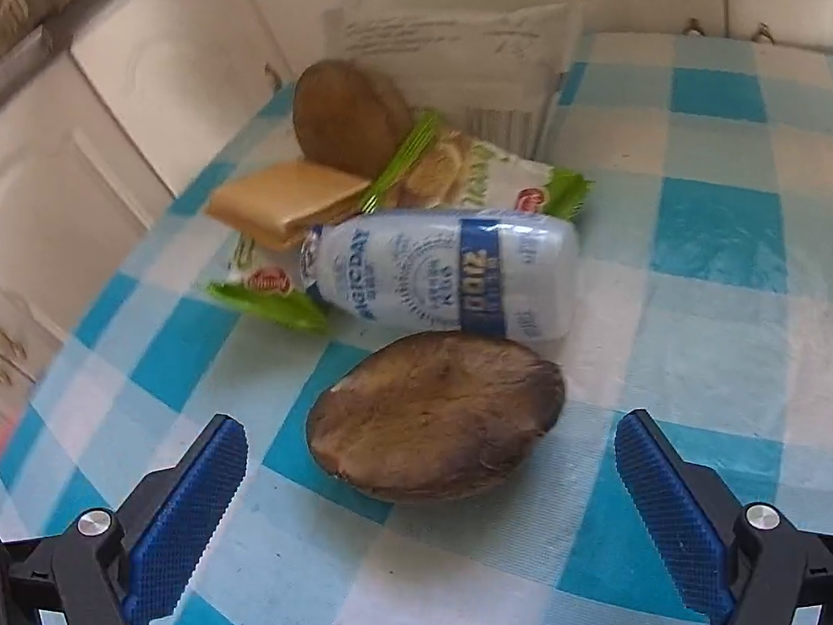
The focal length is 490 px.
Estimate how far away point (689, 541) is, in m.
0.069
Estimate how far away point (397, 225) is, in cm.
15.6
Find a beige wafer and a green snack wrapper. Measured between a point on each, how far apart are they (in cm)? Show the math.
Beige wafer: at (290, 197), depth ≈ 19.5 cm
Green snack wrapper: at (480, 173), depth ≈ 18.8 cm
Difference in the image plane ≈ 7.9 cm
Depth difference = 19.5 − 18.8 = 0.7 cm
Straight-line distance = √(difference in the image plane² + depth difference²) = √(7.9² + 0.7²) = 7.9 cm
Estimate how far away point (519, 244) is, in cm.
13.6
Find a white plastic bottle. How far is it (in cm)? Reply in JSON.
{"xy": [439, 272], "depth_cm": 14.4}
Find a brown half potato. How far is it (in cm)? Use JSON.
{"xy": [437, 414], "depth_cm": 12.9}
